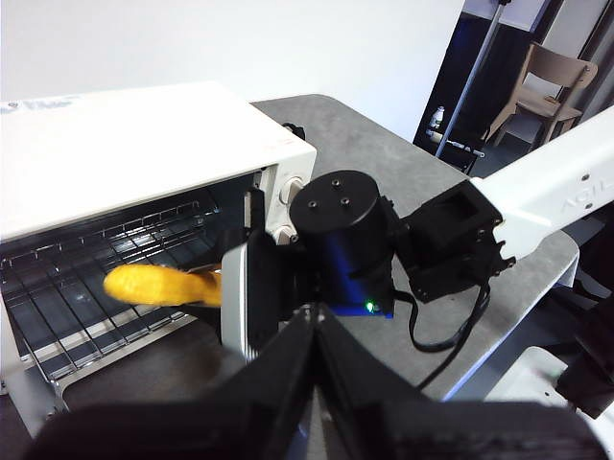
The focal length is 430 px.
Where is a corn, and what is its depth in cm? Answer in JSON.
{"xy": [153, 287], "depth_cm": 29.2}
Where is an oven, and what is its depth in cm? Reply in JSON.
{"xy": [124, 125], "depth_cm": 46.2}
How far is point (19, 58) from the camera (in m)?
0.682
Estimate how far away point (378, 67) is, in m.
1.368
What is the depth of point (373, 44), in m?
1.282
